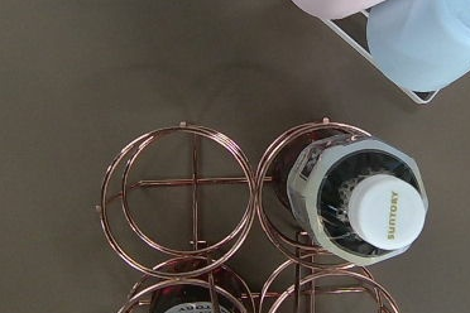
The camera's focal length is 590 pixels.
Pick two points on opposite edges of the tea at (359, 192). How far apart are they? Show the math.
True size ≈ 6.0 cm
Opposite edges: (330, 251), (384, 143)
Apparent size = sqrt((384 - 330)^2 + (251 - 143)^2) = 121 px
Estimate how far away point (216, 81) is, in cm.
45.6
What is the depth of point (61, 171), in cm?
43.6
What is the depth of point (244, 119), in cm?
45.7
